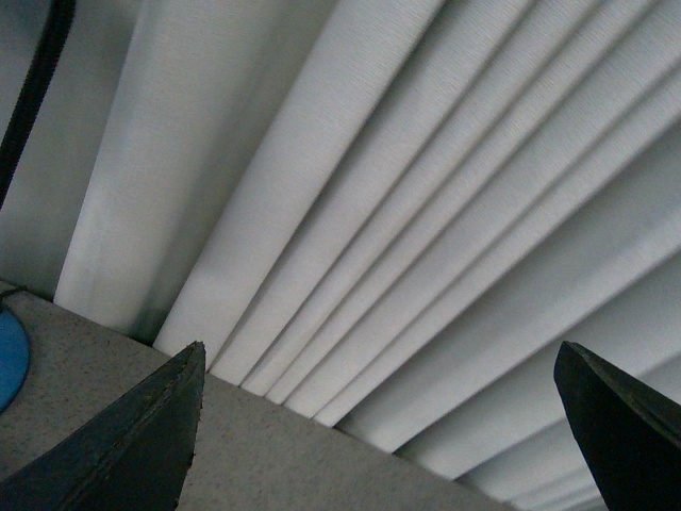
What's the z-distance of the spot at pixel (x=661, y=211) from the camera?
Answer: about 0.287 metres
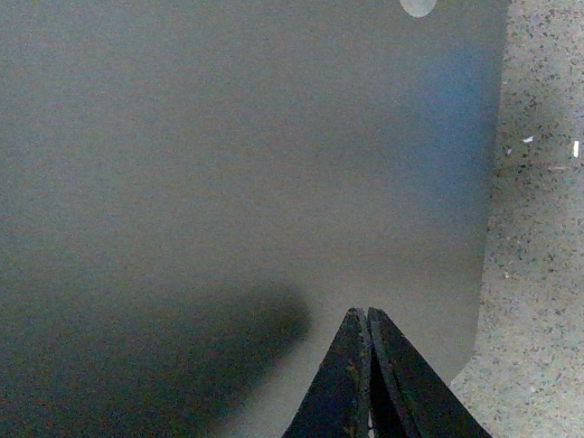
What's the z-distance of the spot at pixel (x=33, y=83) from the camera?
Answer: about 0.065 metres
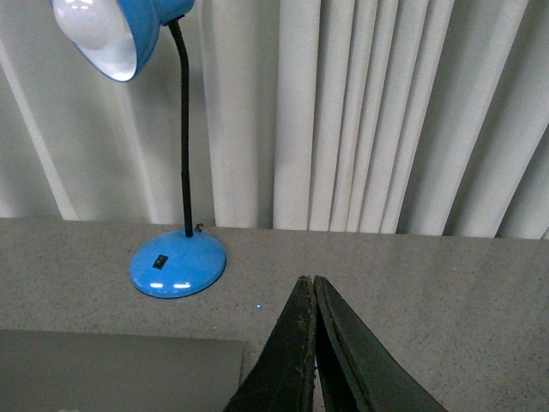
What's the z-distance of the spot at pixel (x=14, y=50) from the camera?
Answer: about 0.436 metres
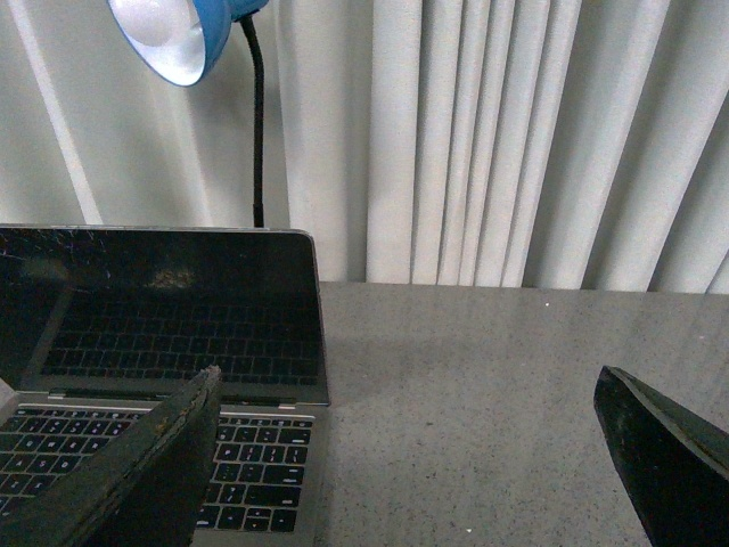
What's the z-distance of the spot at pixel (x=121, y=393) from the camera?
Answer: about 0.424 metres
